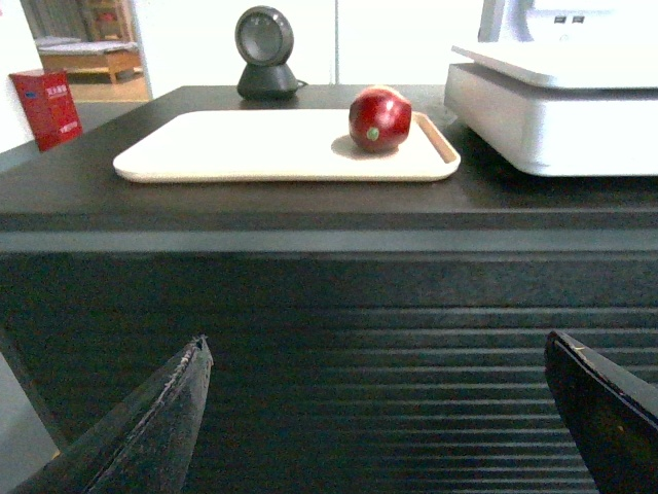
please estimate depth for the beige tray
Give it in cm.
42.2
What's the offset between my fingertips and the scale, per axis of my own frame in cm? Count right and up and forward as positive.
15.3, 1.2, 22.7
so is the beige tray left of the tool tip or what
Yes.
